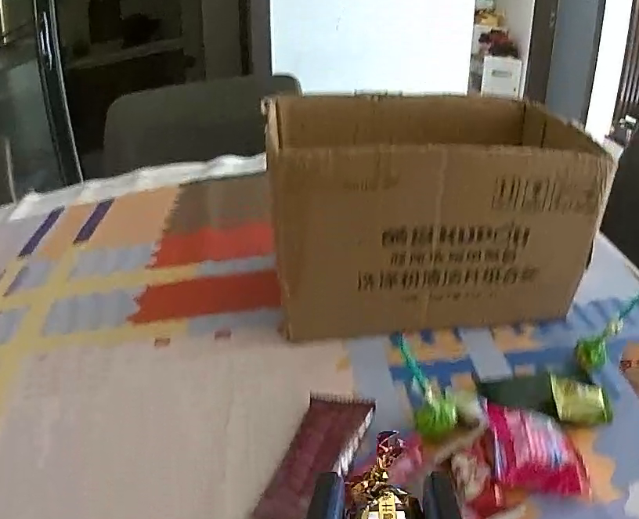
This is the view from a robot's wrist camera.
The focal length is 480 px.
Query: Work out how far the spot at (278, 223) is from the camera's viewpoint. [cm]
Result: 29.9
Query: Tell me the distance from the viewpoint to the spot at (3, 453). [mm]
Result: 277
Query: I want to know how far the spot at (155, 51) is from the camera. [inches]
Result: 121.9
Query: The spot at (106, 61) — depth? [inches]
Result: 121.6
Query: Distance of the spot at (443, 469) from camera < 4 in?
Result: Nope.
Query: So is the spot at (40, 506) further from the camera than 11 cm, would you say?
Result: Yep.
